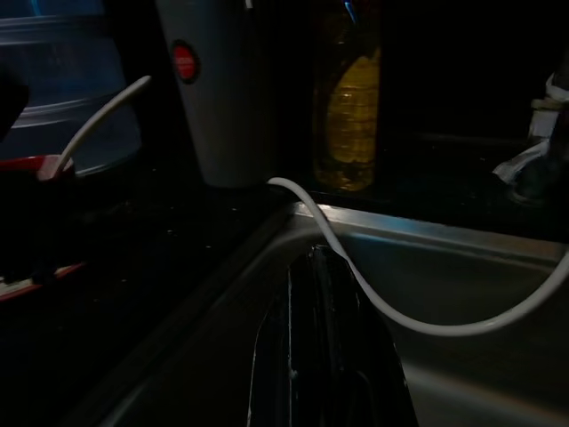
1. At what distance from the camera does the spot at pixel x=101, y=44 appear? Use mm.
roughly 520 mm
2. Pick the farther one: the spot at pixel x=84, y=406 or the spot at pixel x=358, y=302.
the spot at pixel x=84, y=406
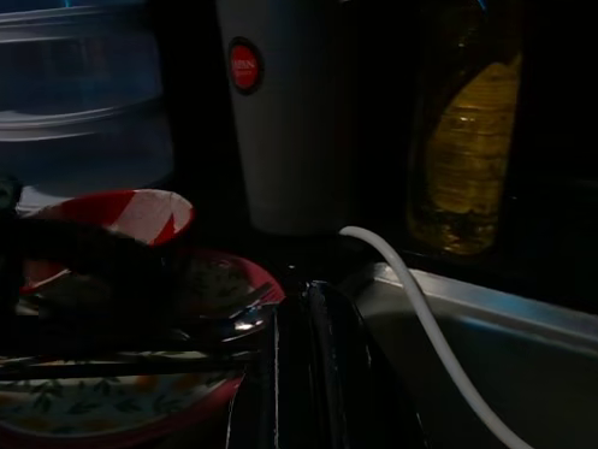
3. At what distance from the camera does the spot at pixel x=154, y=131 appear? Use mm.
roughly 582 mm
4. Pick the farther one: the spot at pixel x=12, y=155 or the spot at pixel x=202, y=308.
the spot at pixel x=12, y=155
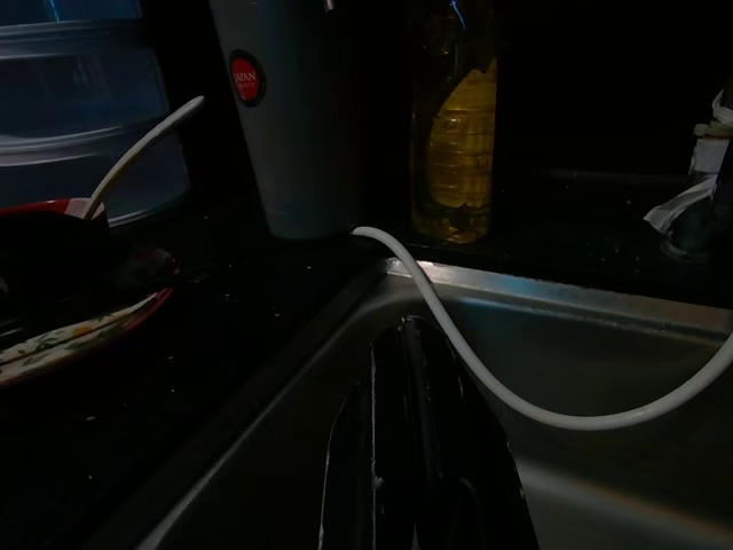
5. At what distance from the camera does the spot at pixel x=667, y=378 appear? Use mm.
roughly 358 mm
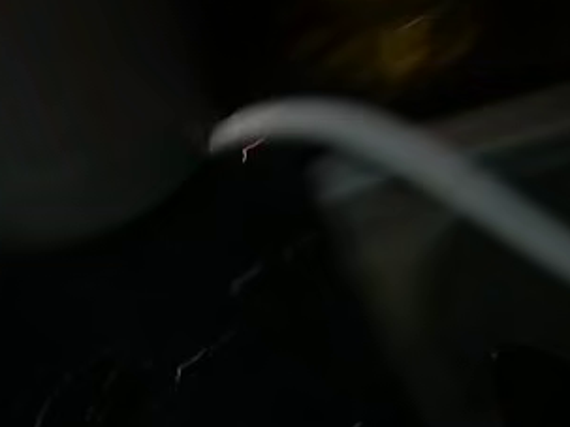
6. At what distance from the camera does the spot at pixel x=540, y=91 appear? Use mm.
roughly 336 mm
